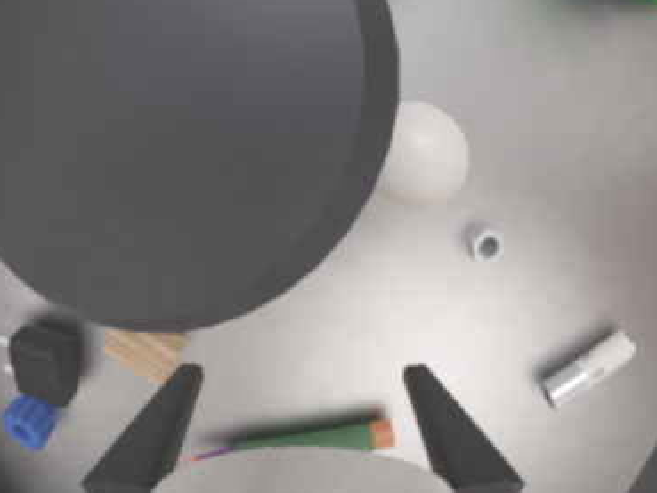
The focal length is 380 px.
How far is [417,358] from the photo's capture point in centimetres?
19.8

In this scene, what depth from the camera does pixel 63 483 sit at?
222 millimetres

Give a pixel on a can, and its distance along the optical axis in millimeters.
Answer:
(171,118), 29 millimeters

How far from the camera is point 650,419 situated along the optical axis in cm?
25.1

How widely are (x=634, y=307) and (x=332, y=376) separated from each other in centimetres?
21.4

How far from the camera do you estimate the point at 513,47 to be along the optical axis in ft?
0.49

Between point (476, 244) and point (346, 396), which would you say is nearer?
point (476, 244)

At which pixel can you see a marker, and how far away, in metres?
[333, 438], 0.198 metres

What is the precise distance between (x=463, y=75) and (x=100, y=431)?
0.30m

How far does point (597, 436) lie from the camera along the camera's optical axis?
245 millimetres

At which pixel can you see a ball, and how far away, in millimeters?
(422,161), 123 millimeters

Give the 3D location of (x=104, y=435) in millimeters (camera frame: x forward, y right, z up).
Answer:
(204, -152, -127)

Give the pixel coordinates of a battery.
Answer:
(588, 369)

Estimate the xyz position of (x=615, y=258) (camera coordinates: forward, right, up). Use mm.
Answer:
(190, 178, -4)

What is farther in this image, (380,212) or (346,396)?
(346,396)

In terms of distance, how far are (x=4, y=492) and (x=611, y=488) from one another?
26.41 inches

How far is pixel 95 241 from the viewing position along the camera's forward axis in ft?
0.10

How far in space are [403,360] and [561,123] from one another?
0.15 metres

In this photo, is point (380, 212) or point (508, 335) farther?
point (508, 335)

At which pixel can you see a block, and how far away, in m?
(145,353), 0.166 m

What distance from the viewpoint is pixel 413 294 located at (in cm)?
18.6

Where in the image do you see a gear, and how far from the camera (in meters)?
(31, 420), 0.178 meters

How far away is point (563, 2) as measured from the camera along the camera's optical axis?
5.61 inches
